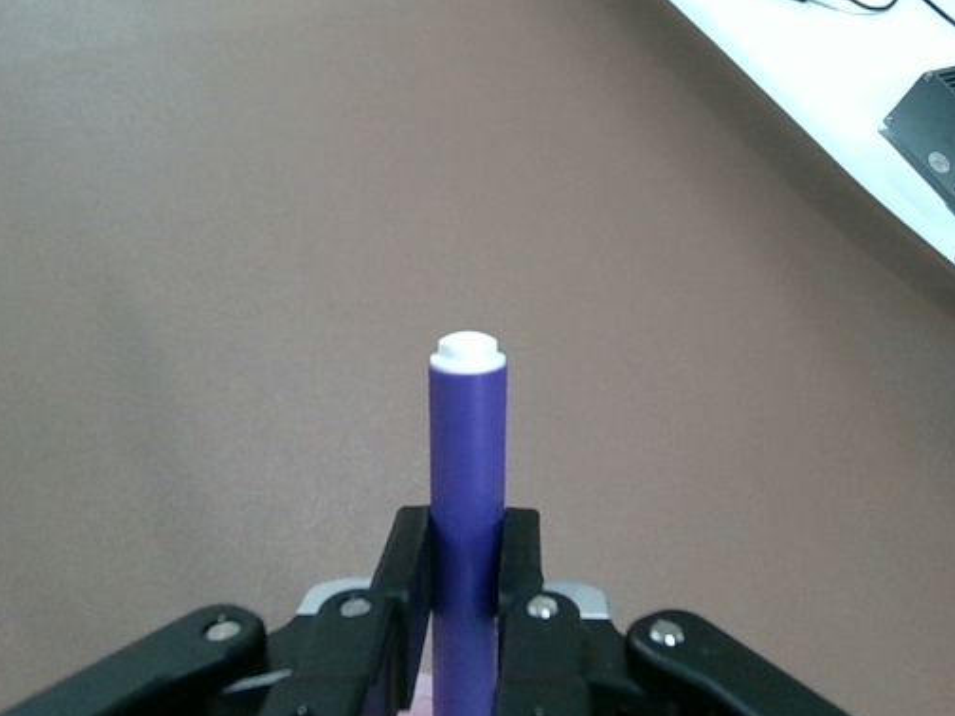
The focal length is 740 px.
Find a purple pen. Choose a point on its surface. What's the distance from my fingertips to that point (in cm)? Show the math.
Where the fingertips would meet: at (465, 554), depth ≈ 16.4 cm
Purple pen: at (470, 364), depth ≈ 14.4 cm
Forward = object depth - fingertip depth = 14.4 - 16.4 = -2.0 cm
Right of the fingertips ≈ 0.2 cm
Down from the fingertips ≈ -4.5 cm
Total distance = sqrt(forward^2 + right^2 + down^2) = sqrt((-2.0)^2 + 0.2^2 + (-4.5)^2) = 4.9 cm
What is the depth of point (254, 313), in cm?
33.9
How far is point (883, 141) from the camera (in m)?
0.557
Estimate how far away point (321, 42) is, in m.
0.454
